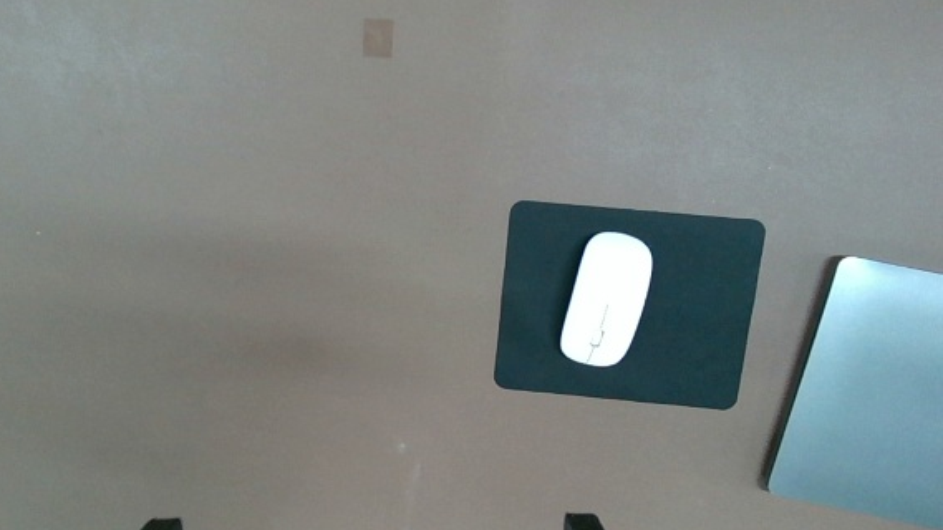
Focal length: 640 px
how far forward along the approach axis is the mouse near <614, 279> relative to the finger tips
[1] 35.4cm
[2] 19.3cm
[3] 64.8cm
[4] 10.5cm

1

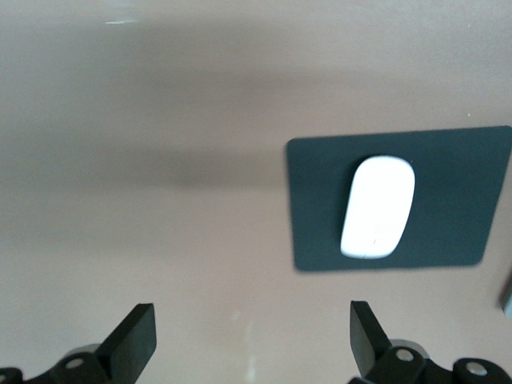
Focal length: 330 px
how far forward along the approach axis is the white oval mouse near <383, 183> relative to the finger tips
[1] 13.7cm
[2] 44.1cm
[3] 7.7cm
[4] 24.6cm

1

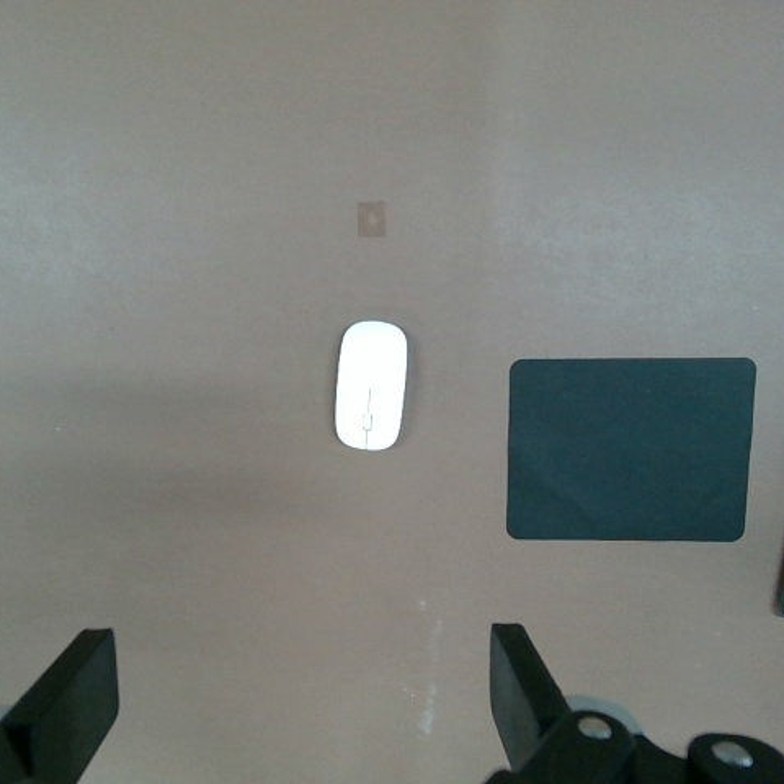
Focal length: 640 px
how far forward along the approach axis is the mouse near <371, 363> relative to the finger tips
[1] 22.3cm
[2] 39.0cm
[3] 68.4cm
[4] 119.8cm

2

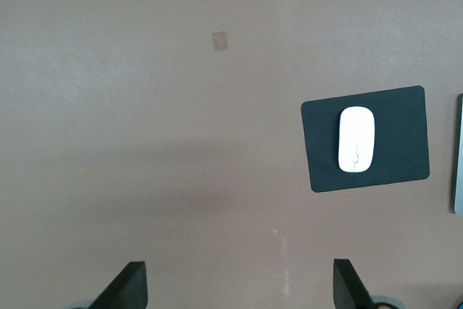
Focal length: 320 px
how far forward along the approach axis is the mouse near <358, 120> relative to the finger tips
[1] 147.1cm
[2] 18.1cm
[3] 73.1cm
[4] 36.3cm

4

